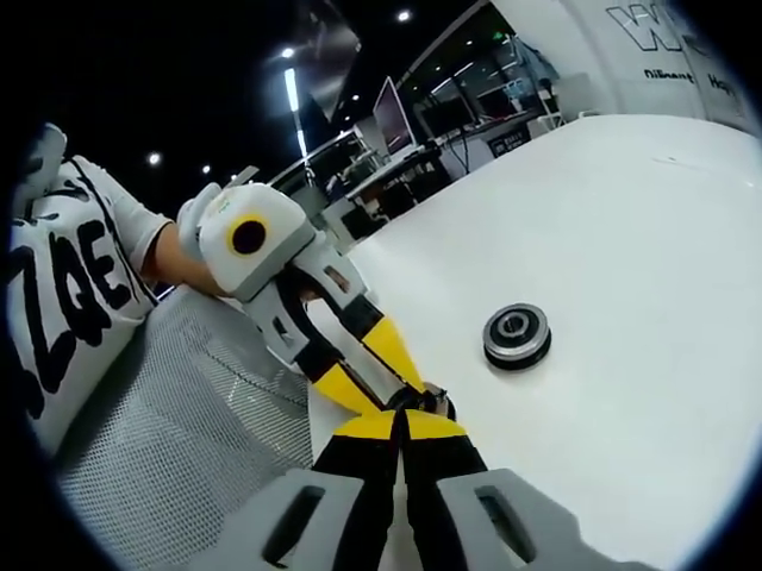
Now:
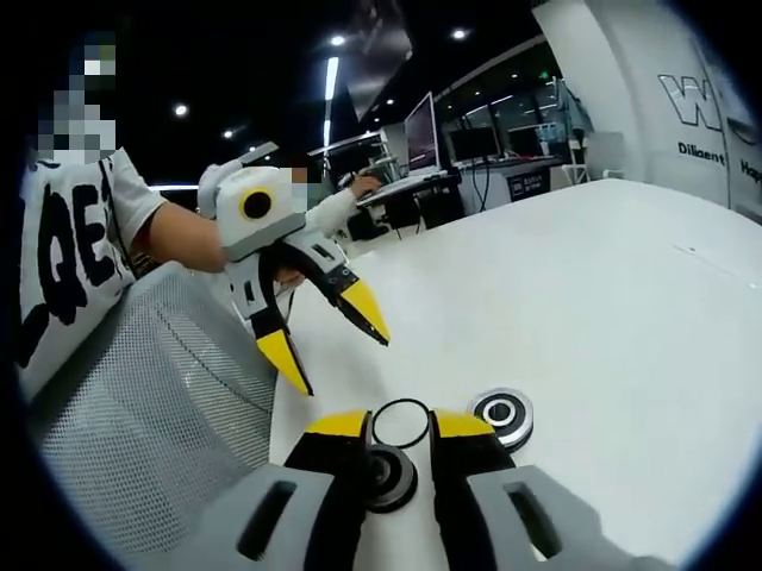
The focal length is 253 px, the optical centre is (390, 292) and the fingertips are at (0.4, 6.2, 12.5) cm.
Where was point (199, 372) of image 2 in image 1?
[231, 379]
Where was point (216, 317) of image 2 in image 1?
[237, 326]
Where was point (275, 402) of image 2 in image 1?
[309, 398]
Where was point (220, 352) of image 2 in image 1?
[248, 357]
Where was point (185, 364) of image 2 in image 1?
[216, 373]
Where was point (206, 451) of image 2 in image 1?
[248, 449]
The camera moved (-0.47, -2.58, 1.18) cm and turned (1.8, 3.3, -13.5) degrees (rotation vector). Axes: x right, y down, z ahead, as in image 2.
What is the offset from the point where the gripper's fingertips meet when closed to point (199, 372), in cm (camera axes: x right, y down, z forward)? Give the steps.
Match in image 1: (231, 379)
Lens distortion: too large to triangulate
Depth ≈ 18.0 cm
Right of the camera ≈ -18.1 cm
Down from the camera ≈ 7.7 cm
From the fingertips = (right, down, depth) - fingertips = (-18.1, 7.7, 18.0) - (0.4, 6.2, 12.5) = (-18.5, 1.5, 5.5) cm
Would the fingertips close on that exact spot? no
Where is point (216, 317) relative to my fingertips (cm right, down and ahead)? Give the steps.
Match in image 1: (237, 326)
Lens distortion: too large to triangulate
Depth ≈ 24.4 cm
Right of the camera ≈ -20.4 cm
Down from the camera ≈ 2.9 cm
From the fingertips = (right, down, depth) - fingertips = (-20.4, 2.9, 24.4) - (0.4, 6.2, 12.5) = (-20.8, -3.3, 11.9) cm
Would the fingertips close on that exact spot? no
